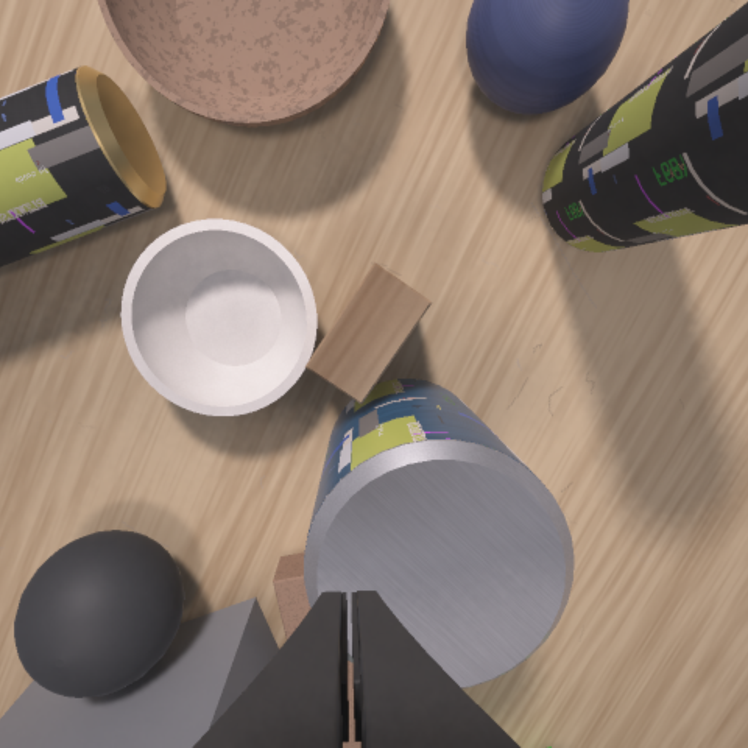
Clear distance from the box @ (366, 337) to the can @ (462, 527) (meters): 0.004 m
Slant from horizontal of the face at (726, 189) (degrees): 90°
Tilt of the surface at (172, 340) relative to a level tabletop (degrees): 48°
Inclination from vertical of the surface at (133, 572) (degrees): 20°
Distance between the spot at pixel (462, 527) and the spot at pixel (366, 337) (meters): 0.074 m
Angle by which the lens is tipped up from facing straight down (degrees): 9°
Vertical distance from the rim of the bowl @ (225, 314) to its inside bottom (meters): 0.023 m
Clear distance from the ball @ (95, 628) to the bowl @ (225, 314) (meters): 0.064 m
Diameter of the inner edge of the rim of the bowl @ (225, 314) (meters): 0.073 m
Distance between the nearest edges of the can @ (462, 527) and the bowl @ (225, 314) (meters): 0.025 m
